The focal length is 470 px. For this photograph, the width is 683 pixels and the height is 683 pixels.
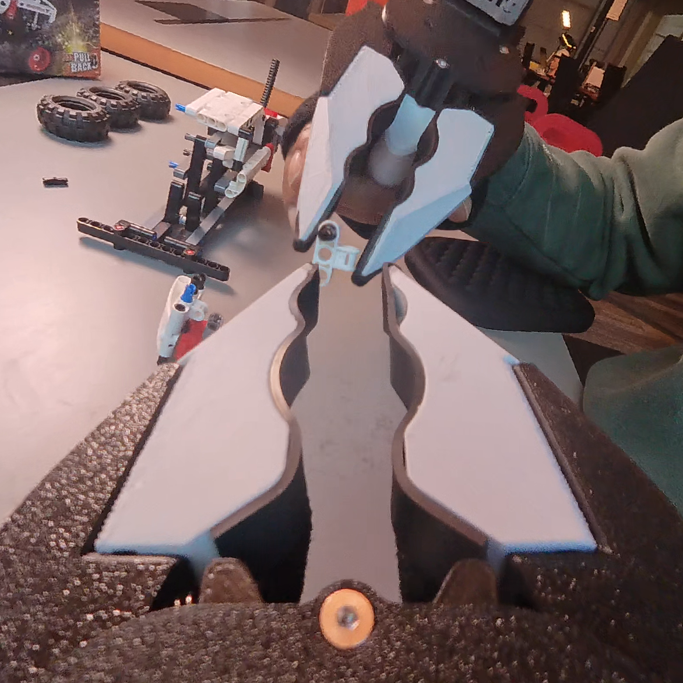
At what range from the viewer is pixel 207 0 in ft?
3.96

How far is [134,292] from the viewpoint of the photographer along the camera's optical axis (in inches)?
11.39

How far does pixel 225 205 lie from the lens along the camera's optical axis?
374 millimetres

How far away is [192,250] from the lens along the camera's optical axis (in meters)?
0.31

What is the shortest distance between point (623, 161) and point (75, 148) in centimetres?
47.5

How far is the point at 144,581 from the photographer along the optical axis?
62 millimetres

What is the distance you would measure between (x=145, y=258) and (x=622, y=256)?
377 mm

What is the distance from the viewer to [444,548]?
7.2 centimetres

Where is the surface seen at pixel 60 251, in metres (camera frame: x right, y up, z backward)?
(-0.175, 0.058, -0.299)

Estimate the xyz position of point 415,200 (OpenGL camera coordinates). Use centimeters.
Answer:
(2.8, 5.4, -17.3)

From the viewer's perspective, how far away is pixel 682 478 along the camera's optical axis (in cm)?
22.0

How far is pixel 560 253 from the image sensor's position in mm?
383

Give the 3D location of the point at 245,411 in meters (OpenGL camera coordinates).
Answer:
(-0.017, -0.012, -0.086)

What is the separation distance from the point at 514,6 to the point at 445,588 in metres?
0.25

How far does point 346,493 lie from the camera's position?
0.22 metres

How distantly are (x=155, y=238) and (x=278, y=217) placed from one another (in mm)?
134

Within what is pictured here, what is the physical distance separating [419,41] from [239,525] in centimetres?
21.5
